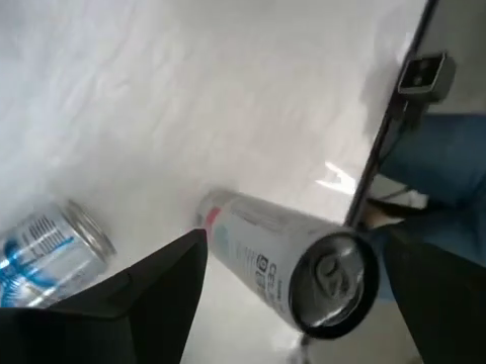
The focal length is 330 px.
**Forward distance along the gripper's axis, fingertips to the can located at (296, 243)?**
Approximately 1.5 inches

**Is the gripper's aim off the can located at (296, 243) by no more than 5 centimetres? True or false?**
True

